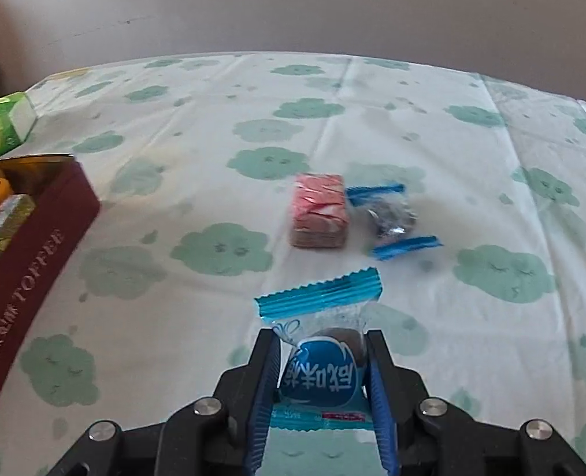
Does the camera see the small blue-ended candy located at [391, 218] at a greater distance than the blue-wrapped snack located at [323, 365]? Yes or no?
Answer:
Yes.
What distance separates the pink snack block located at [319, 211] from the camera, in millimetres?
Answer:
I'd estimate 206 mm.
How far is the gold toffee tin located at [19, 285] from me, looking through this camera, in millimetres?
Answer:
Roughly 182 mm.
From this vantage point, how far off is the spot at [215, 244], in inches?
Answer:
Somewhere near 9.0 in.
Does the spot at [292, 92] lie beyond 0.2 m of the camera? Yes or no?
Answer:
Yes.
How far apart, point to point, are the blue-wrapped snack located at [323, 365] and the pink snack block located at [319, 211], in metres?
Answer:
0.121 m or so.
